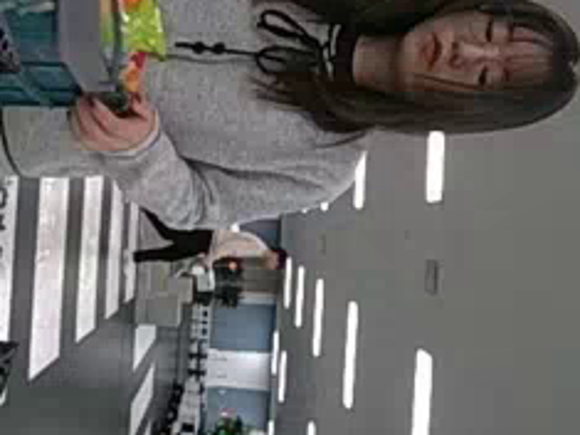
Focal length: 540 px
Guess how far the point at 141,381 is from the lens. Give it in metres. Just the number.
Answer:
7.40
Guess how far the point at 457,137 is from the lens. Give it in metres. Just the number.
Answer:
4.02
Guess how far the point at 3,198 is from the lens. Give it in metres. Just the number.
Answer:
2.47
Guess how far the point at 341,226 is from the lens. Give it in metres. Just the number.
Answer:
7.65
Guess how far the point at 396,374 is from the lens. Give it in metres. Just the number.
Answer:
5.01
